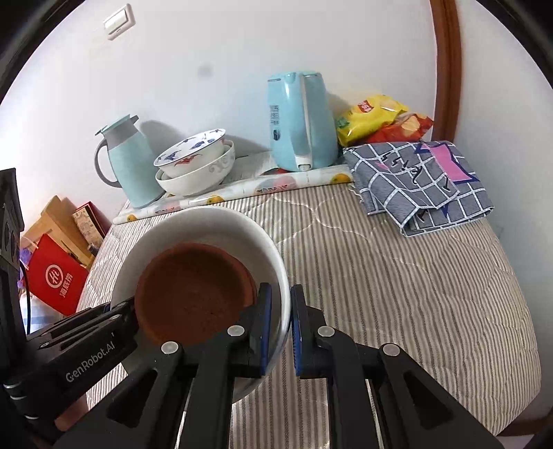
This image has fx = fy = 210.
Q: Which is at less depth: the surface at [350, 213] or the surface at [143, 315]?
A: The surface at [143, 315].
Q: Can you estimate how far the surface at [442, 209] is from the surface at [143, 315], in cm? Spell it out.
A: Forty-two centimetres.
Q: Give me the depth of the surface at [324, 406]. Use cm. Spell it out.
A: Seventeen centimetres.
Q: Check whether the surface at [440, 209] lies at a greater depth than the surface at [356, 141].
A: No.
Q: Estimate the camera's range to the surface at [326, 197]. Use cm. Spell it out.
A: Thirty-seven centimetres.
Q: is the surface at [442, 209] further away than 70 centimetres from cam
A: No.
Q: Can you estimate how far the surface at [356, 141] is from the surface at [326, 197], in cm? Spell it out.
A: Seventeen centimetres.
